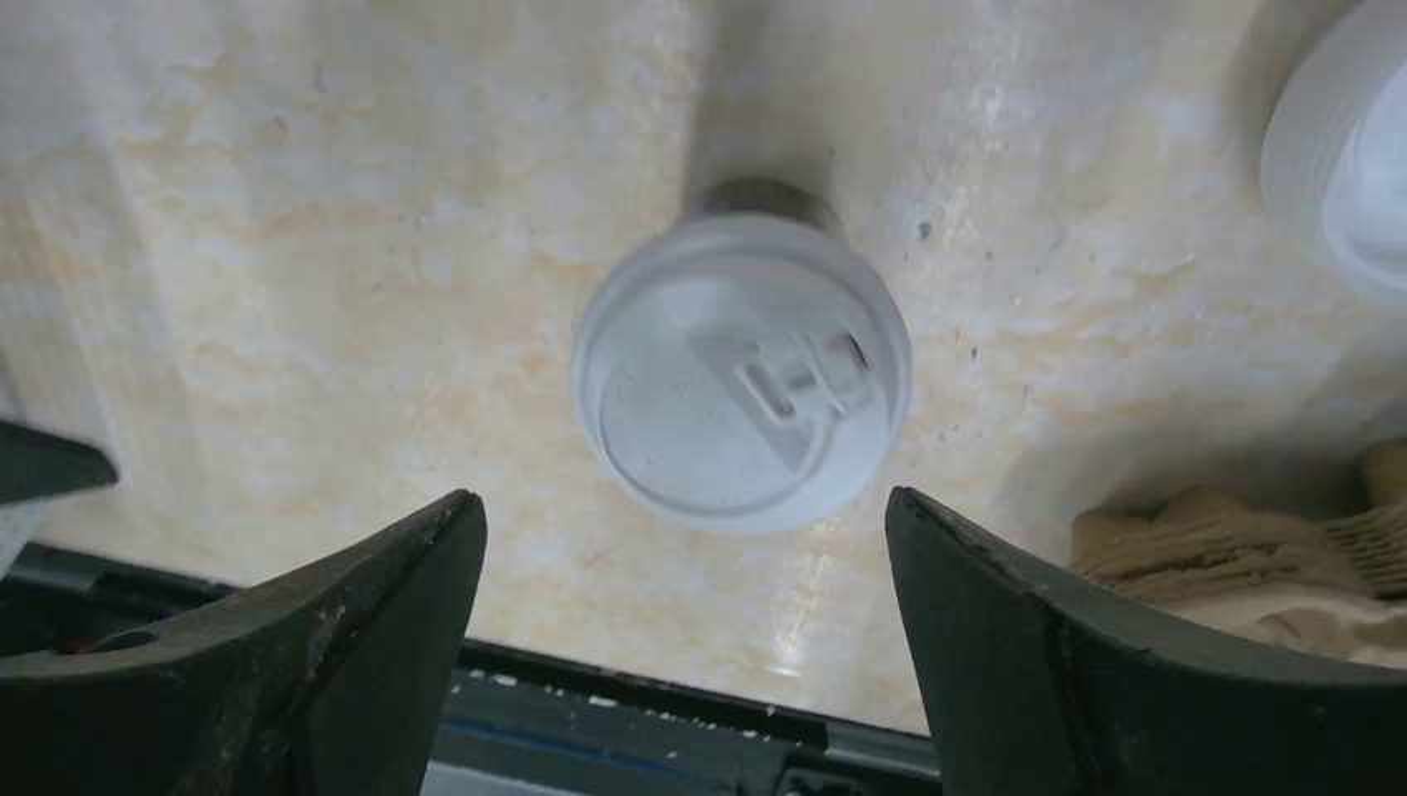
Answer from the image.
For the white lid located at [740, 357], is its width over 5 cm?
yes

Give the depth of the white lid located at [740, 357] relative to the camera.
171 mm

